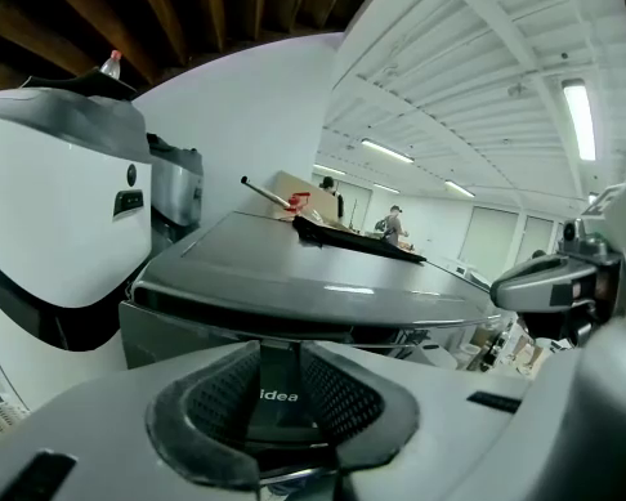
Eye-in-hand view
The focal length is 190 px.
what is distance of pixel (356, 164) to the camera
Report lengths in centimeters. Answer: 459.7 centimeters
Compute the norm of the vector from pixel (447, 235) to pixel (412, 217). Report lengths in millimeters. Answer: 1120 millimeters
